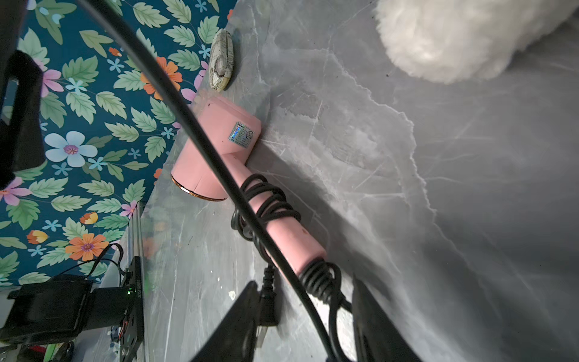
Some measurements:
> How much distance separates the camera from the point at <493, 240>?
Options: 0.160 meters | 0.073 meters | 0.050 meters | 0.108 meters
0.108 meters
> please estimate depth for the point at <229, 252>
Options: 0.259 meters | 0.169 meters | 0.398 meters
0.259 meters
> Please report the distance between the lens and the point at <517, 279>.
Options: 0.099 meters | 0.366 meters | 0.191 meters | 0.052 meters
0.099 meters
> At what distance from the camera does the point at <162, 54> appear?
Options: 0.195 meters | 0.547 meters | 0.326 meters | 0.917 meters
0.547 meters
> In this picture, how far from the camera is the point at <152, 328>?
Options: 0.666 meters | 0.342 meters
0.342 meters
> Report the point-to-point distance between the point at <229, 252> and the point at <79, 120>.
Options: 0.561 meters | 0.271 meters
0.561 meters
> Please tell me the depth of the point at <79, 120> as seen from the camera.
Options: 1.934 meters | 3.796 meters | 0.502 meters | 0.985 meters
0.502 meters
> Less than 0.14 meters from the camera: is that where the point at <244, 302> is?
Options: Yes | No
Yes
